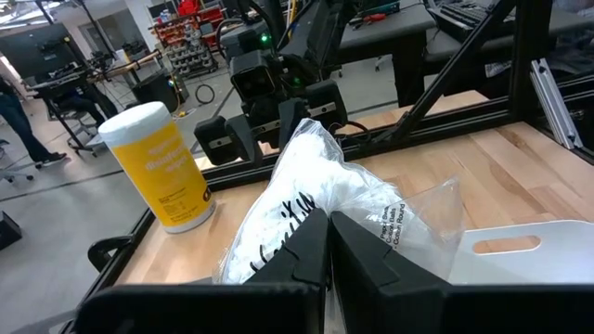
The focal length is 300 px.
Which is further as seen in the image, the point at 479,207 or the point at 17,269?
the point at 17,269

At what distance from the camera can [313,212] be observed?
0.337ft

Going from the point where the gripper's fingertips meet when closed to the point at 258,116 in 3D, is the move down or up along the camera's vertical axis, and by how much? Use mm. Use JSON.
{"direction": "up", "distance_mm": 87}

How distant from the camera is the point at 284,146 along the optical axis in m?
0.33

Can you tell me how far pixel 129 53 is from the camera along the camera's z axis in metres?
4.41

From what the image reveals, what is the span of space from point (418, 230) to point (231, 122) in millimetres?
285

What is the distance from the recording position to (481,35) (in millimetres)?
463

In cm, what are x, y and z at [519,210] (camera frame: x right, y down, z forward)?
(28.0, 5.1, 37.9)

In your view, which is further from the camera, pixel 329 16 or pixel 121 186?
pixel 121 186

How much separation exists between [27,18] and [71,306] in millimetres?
4195

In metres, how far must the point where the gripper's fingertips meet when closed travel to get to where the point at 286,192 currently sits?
0.02

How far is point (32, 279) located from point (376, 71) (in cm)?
370.1

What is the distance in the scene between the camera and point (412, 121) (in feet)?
1.78

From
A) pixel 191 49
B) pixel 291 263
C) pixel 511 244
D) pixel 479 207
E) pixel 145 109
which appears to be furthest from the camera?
pixel 191 49

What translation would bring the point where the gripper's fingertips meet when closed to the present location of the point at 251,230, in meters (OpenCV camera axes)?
(-0.029, 0.005, 0.009)

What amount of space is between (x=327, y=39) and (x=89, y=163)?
4.16 meters

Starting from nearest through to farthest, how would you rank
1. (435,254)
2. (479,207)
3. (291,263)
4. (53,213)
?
1. (291,263)
2. (435,254)
3. (479,207)
4. (53,213)

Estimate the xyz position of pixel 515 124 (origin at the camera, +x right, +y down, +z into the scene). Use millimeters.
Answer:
(384, -80, 530)

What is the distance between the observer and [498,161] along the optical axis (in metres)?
0.46

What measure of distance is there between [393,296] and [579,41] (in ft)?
3.37

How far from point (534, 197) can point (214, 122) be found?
0.42 meters

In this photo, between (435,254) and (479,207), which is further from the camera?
(479,207)

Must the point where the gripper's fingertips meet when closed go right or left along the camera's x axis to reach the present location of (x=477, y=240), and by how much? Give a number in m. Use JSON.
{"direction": "right", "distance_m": 0.155}

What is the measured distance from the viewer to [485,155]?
48.5 centimetres

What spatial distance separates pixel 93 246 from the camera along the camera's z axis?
51.4cm

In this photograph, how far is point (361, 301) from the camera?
69mm

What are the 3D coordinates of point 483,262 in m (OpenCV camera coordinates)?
(0.177, 0.089, 0.288)
